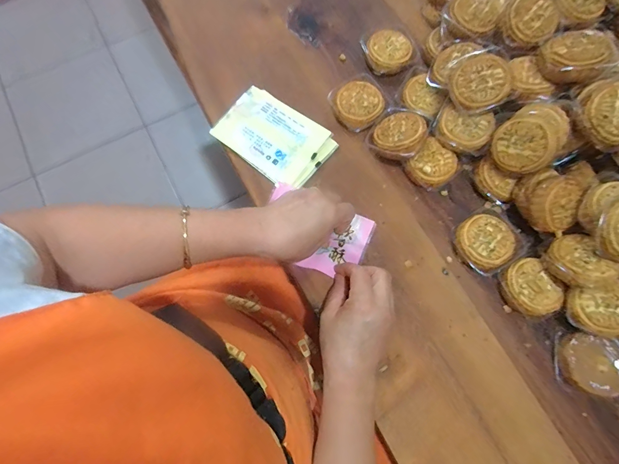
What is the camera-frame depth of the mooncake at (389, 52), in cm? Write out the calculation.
Edge pixels: (364, 52), (413, 52)
Actual span across the view ≈ 7.3 cm
Span in pixels = 413 - 364 = 49 px
Focal length ≈ 350 px
Distance from the camera = focal length · actual span / span in pixels = 350 · 7.3 / 49 = 52.1 cm
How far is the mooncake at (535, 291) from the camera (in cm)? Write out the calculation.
Edge pixels: (499, 288), (563, 288)
Actual span across the view ≈ 7.7 cm
Span in pixels = 563 - 499 = 64 px
Distance from the camera = focal length · actual span / span in pixels = 350 · 7.7 / 64 = 42.1 cm
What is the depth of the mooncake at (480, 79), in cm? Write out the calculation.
Edge pixels: (447, 84), (513, 84)
Actual span across the view ≈ 8.0 cm
Span in pixels = 513 - 447 = 66 px
Distance from the camera = focal length · actual span / span in pixels = 350 · 8.0 / 66 = 42.4 cm
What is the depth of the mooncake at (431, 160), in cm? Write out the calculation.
Edge pixels: (449, 149), (417, 185)
Actual span across the view ≈ 6.4 cm
Span in pixels = √((449 - 417)² + (185 - 149)²) = 48 px
Distance from the camera = focal length · actual span / span in pixels = 350 · 6.4 / 48 = 46.7 cm
